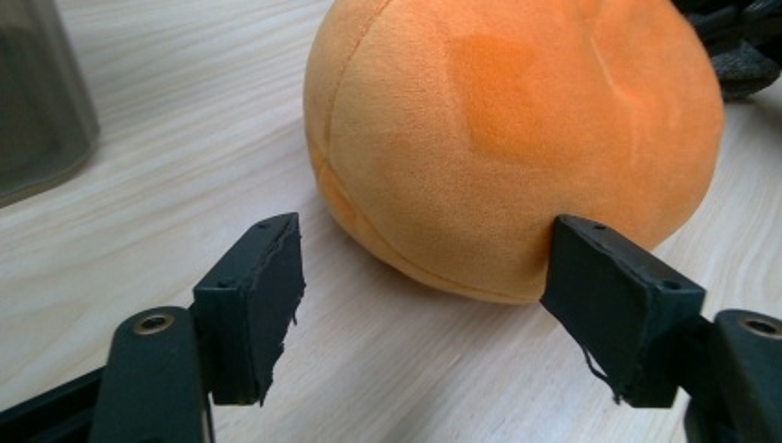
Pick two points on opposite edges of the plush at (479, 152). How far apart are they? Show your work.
Actual size: about 12.9 cm
Endpoints: (310, 152), (716, 152)
Size in the image = 716 - 310 = 406 px
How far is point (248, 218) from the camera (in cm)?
15.7
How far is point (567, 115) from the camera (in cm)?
10.8
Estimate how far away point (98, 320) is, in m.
0.12
